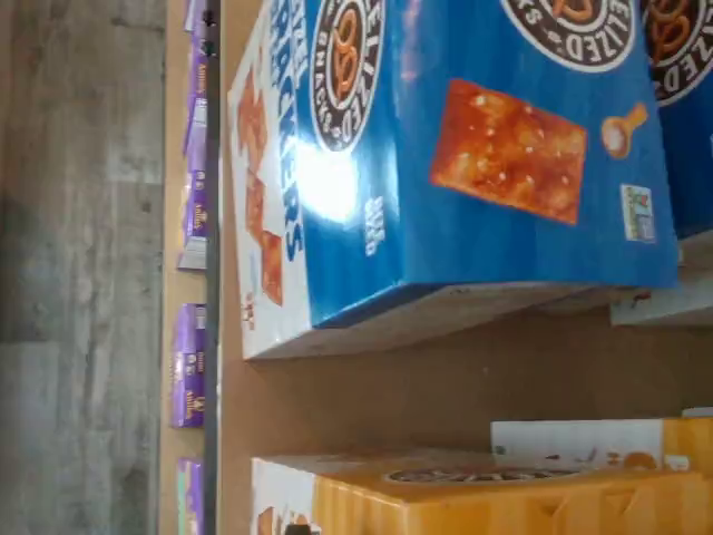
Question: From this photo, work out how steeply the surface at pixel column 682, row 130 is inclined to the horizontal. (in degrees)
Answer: 90 deg

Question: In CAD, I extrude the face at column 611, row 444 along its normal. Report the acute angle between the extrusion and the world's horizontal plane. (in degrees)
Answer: 2 deg

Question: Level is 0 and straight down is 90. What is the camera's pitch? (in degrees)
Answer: 68 deg

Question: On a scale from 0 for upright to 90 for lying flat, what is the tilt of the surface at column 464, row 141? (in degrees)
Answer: 78 deg

